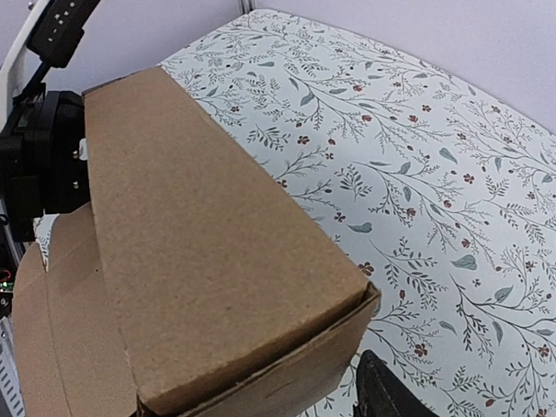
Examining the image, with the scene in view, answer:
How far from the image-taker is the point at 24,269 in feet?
0.645

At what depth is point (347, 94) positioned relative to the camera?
0.471 metres

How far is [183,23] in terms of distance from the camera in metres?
0.620

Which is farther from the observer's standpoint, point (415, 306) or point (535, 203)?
point (535, 203)

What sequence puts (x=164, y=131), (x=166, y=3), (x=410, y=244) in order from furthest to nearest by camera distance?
(x=166, y=3), (x=410, y=244), (x=164, y=131)

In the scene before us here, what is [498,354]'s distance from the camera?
251 millimetres

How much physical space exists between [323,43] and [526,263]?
1.720ft

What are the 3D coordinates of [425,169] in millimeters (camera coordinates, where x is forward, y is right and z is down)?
(383, 195, -51)

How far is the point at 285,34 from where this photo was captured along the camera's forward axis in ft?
1.956

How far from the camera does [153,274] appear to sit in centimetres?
6.3

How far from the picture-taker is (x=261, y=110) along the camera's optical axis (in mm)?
465

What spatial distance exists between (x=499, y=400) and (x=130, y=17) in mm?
844

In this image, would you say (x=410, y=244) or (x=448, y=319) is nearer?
(x=448, y=319)

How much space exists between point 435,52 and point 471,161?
25.5 centimetres

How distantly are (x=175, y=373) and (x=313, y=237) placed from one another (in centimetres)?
4.1

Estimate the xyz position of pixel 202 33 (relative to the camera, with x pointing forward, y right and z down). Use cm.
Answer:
(67.8, -18.6, -43.3)

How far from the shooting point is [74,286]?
0.601 feet

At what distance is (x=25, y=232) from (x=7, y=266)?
0.320 m

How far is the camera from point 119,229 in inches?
2.80

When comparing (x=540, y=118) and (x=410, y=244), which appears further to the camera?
(x=540, y=118)

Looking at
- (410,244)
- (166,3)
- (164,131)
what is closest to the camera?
(164,131)

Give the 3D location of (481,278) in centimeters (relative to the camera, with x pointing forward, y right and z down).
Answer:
(29.8, 23.0, 8.0)

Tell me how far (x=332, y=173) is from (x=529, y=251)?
0.925 ft
